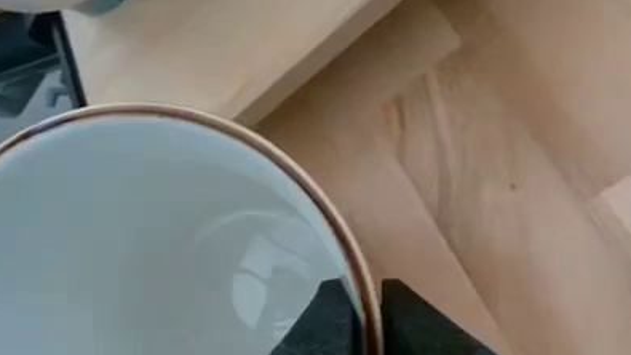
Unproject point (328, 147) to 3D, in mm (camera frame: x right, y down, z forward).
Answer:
(6, -13, 228)

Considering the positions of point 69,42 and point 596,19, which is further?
point 69,42

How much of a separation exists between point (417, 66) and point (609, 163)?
0.269ft

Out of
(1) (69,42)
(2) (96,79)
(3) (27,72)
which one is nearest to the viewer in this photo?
(2) (96,79)

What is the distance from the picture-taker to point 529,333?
168 millimetres

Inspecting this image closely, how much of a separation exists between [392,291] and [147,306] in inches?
2.09

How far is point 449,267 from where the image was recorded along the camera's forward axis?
0.188 m

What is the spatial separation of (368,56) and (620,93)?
9.9 centimetres

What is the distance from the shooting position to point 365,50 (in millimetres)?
230

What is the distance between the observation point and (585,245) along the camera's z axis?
0.543 feet

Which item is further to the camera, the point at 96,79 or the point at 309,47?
the point at 96,79

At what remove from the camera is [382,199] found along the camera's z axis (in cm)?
20.8

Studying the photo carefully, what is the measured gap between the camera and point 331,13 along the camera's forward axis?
189 mm

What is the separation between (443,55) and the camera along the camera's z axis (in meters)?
0.209

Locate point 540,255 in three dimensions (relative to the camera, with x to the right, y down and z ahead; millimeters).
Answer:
(76, 26, 172)

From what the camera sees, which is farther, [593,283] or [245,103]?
[245,103]

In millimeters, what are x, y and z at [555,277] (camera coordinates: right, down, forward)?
(79, 33, 168)

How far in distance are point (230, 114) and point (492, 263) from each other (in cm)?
11.2

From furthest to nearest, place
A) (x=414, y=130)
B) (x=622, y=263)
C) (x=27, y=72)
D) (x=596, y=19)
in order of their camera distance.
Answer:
(x=27, y=72) > (x=414, y=130) > (x=596, y=19) > (x=622, y=263)

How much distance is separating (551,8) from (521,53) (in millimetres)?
19

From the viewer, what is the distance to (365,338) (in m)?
0.088

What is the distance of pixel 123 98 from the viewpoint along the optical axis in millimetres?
244

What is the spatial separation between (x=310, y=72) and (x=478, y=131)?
0.218 feet
